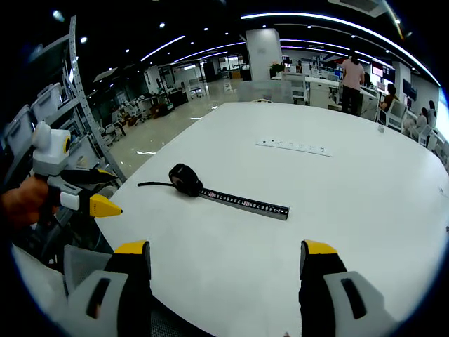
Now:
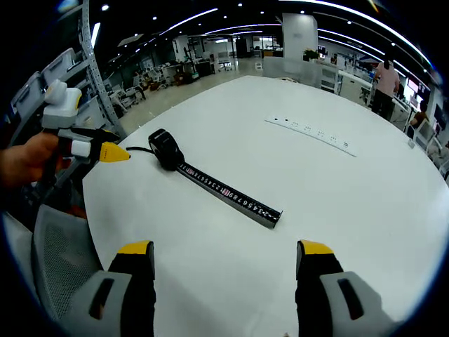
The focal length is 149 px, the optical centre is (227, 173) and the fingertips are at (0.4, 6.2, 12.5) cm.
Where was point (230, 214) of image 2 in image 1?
[253, 218]
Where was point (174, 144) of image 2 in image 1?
[194, 175]
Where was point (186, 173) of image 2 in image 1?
[208, 197]
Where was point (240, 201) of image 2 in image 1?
[258, 207]
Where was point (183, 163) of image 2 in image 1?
[203, 189]
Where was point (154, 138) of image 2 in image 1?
[177, 172]
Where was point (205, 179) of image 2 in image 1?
[227, 198]
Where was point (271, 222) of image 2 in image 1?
[285, 215]
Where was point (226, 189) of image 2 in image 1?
[246, 201]
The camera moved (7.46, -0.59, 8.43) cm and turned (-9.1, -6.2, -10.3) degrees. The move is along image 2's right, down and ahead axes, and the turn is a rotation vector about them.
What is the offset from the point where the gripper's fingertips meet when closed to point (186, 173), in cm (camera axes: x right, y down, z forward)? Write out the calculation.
Same point in image 1: (208, 197)
Lens distortion: small
Corrected for the turn = (208, 197) rotated by (9.1, 6.2, 10.3) degrees = (223, 171)
Disparity in x = 223 - 186 = 37 px
Pixels from centre = 223 - 227 = -4 px
Depth = (focal length × move right - pixels from centre × move ahead) / disparity = (149 × 7.46 - (-4) × 8.43) / 37 = (1111.54 - (-33.72)) / 37 = 1145.26 / 37 = 31.0 cm
Right of the camera ≈ -8.8 cm
Down from the camera ≈ 0.1 cm
From the fingertips = (right, down, depth) - fingertips = (-8.8, 0.1, 31.0) - (0.4, 6.2, 12.5) = (-9.2, -6.1, 18.5) cm
Between the fingers? no
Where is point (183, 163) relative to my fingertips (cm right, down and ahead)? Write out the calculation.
Same point in image 1: (203, 189)
Lens distortion: small
Corrected for the turn = (203, 189) rotated by (9.1, 6.2, 10.3) degrees = (219, 162)
Disparity in x = 219 - 183 = 36 px
Pixels from centre = 219 - 227 = -8 px
Depth = (focal length × move right - pixels from centre × move ahead) / disparity = (149 × 7.46 - (-8) × 8.43) / 36 = (1111.54 - (-67.44)) / 36 = 1178.98 / 36 = 32.7 cm
Right of the camera ≈ -10.0 cm
Down from the camera ≈ -2.3 cm
From the fingertips = (right, down, depth) - fingertips = (-10.0, -2.3, 32.7) - (0.4, 6.2, 12.5) = (-10.4, -8.5, 20.2) cm
Between the fingers? no
